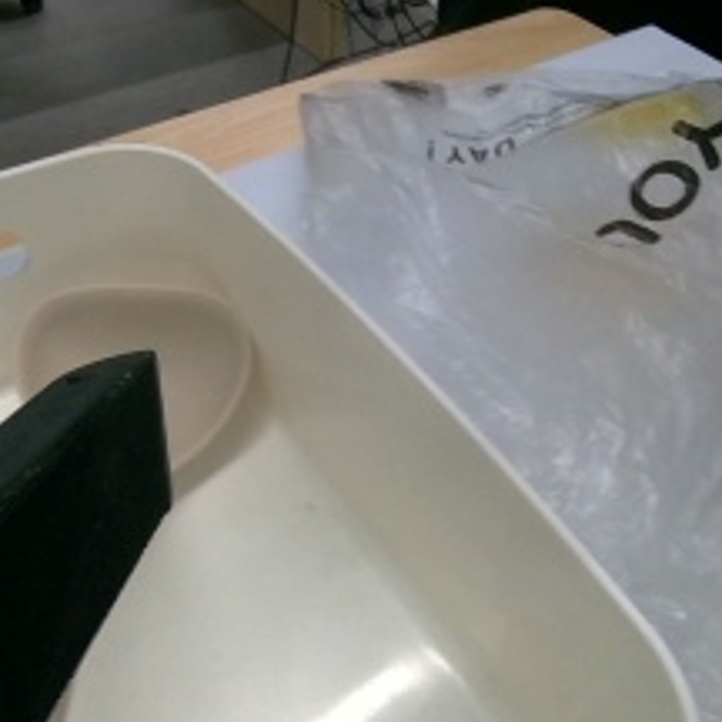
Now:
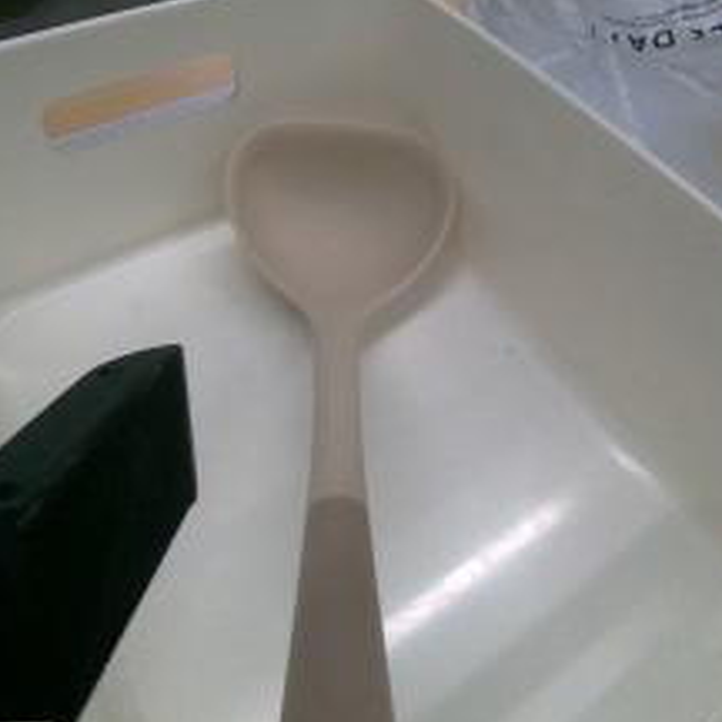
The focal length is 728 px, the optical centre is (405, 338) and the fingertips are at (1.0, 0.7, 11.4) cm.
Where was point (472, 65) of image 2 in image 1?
[239, 235]
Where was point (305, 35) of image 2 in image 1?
[93, 205]
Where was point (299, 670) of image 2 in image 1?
out of view
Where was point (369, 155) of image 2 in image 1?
[164, 317]
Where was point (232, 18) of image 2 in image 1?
[9, 201]
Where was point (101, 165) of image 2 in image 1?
out of view
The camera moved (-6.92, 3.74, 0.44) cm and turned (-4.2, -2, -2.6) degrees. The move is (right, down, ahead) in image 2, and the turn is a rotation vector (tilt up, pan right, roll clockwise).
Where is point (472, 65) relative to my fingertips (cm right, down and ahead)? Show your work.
In image 1: (239, 235)
Lens distortion: small
Corrected for the turn = (239, 235) rotated by (4.2, 2, 2.6) degrees = (270, 174)
Shift in x = 270 - 472 = -202 px
Pixels from centre = 270 - 405 = -135 px
Depth = (focal length * move right - pixels from centre * move ahead) / shift = (728 * (-6.92) - (-135) * 0.44) / (-202) = (-5037.76 - (-59.4)) / (-202) = -4978.36 / (-202) = 24.6 cm
Right of the camera = (x - centre x) * depth / focal length = (472 - 405) * 24.6 / 728 = 2.3 cm
Down from the camera = (y - centre y) * depth / focal length = (65 - 338) * 24.6 / 728 = -9.2 cm
Offset = (right, down, depth) - fingertips = (2.3, -9.2, 24.6) - (1.0, 0.7, 11.4) = (1.3, -9.9, 13.2) cm
Between the fingers? no
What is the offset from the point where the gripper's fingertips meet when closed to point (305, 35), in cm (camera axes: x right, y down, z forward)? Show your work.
In image 1: (93, 205)
Lens distortion: small
Corrected for the turn = (93, 205) rotated by (4.2, 2, 2.6) degrees = (125, 138)
Shift in x = 125 - 305 = -180 px
Pixels from centre = 125 - 405 = -280 px
Depth = (focal length * move right - pixels from centre * move ahead) / shift = (728 * (-6.92) - (-280) * 0.44) / (-180) = (-5037.76 - (-123.2)) / (-180) = -4914.56 / (-180) = 27.3 cm
Right of the camera = (x - centre x) * depth / focal length = (305 - 405) * 27.3 / 728 = -3.8 cm
Down from the camera = (y - centre y) * depth / focal length = (35 - 338) * 27.3 / 728 = -11.4 cm
Offset = (right, down, depth) - fingertips = (-3.8, -11.4, 27.3) - (1.0, 0.7, 11.4) = (-4.8, -12.1, 15.9) cm
Between the fingers? no
